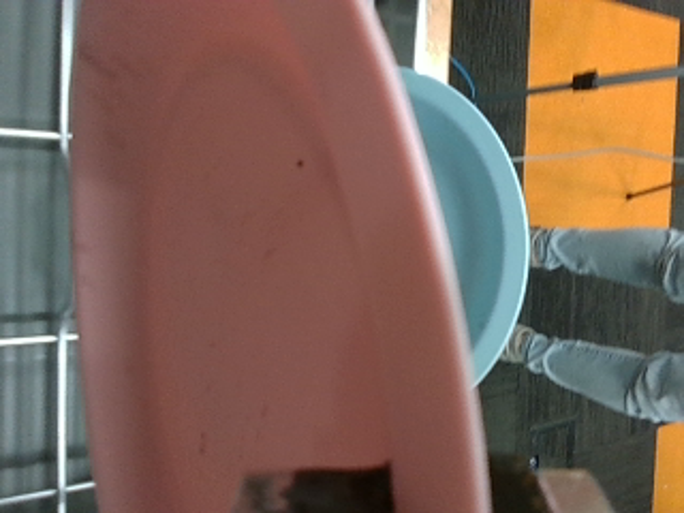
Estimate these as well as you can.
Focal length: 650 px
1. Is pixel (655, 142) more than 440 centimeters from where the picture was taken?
no
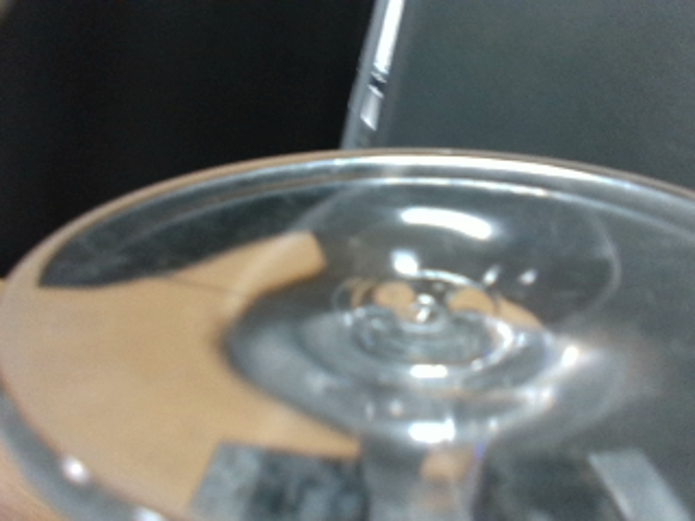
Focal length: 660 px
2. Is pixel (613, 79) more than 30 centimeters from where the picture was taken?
yes
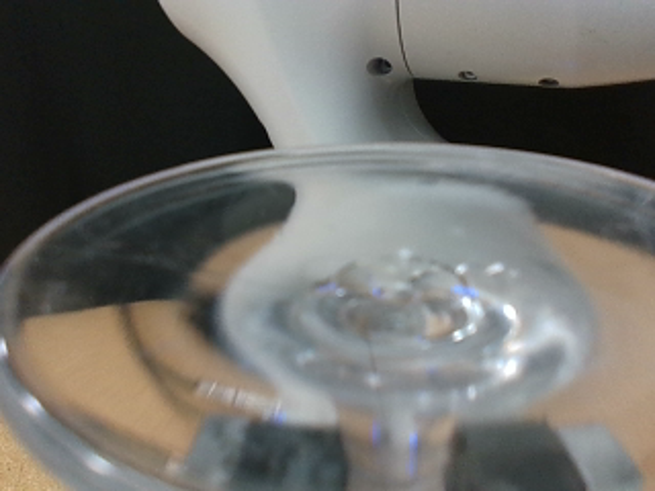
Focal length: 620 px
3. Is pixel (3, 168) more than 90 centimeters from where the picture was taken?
no
